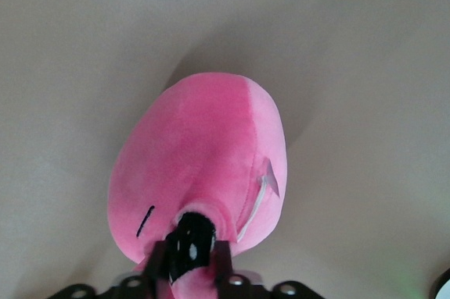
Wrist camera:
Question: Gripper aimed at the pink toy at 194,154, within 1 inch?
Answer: Nope.

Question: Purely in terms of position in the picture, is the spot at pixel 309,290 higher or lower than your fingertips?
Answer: Lower.

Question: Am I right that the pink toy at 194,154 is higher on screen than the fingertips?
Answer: Yep.

